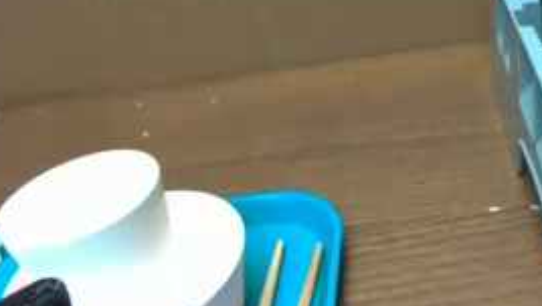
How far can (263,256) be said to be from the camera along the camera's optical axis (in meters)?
0.406

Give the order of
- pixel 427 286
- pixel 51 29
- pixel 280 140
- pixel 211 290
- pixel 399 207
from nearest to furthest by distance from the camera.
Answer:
pixel 211 290 < pixel 427 286 < pixel 399 207 < pixel 280 140 < pixel 51 29

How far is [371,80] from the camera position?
1.912 ft

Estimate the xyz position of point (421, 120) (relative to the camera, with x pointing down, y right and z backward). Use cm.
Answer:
(-2.5, 11.8, -50.2)

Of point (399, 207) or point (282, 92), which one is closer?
point (399, 207)

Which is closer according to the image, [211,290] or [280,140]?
[211,290]

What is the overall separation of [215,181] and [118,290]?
18.7cm

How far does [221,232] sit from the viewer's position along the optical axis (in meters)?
0.348

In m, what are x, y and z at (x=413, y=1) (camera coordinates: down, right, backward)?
(-0.140, 0.132, -0.587)

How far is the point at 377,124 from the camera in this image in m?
0.513

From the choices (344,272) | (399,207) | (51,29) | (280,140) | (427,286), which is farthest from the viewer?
(51,29)

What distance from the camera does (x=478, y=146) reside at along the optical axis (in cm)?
45.3

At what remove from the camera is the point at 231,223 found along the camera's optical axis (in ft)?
1.157

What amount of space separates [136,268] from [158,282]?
12 mm

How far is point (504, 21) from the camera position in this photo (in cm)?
41.8

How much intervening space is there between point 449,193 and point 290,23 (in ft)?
0.890

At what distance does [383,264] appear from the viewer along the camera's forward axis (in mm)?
378

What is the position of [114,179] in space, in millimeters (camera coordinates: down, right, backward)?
(12, -75, -345)

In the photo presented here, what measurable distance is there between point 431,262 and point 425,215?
0.139 feet

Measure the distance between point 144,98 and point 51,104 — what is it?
0.108 m

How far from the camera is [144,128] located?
0.605m

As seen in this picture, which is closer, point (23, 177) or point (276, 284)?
point (276, 284)

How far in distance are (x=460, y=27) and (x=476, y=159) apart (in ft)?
0.659
